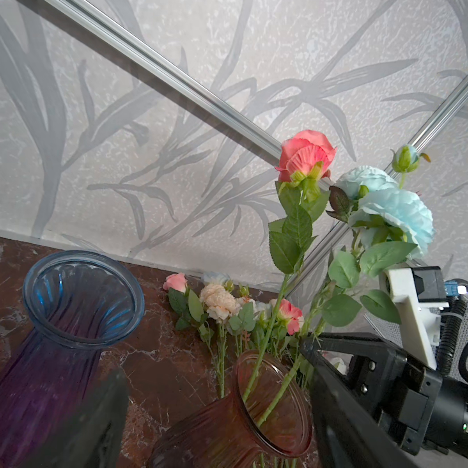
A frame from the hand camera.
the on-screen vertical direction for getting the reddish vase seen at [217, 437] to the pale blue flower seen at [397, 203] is up
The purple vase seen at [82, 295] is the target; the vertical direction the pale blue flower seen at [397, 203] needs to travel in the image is down.
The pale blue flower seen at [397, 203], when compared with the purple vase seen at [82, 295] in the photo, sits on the right.
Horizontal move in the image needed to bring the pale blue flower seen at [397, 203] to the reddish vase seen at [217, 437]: left.
